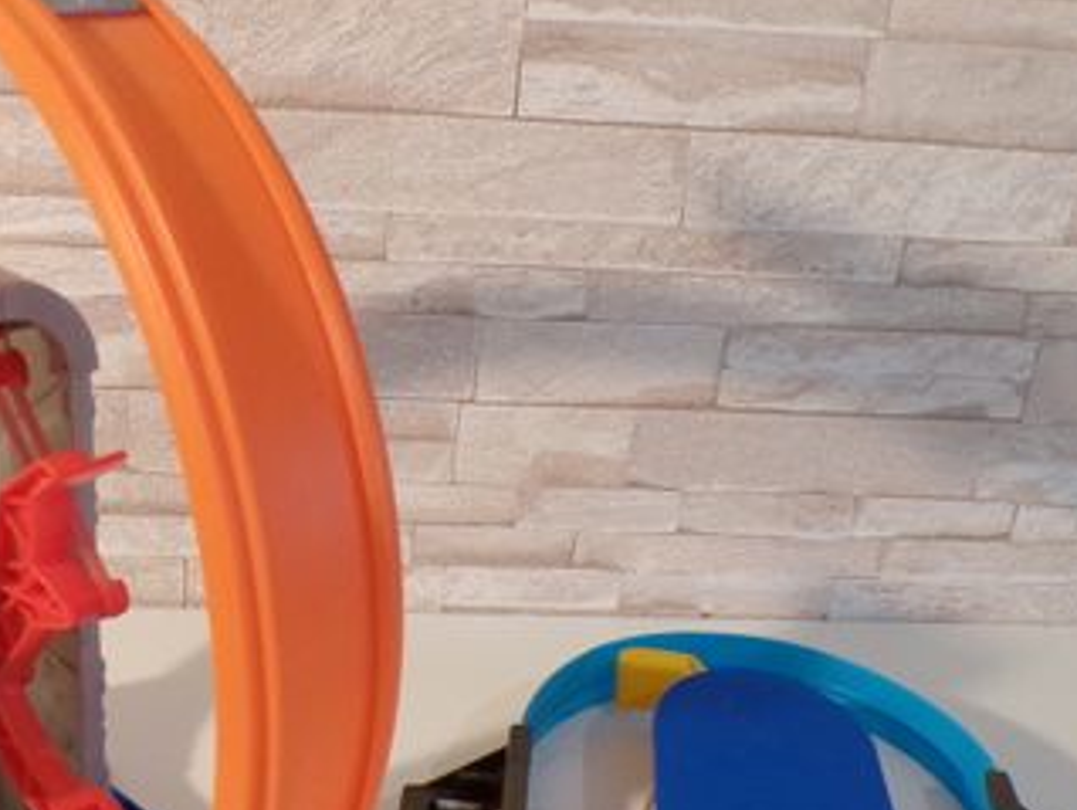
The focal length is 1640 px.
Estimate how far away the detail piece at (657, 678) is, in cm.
55.1
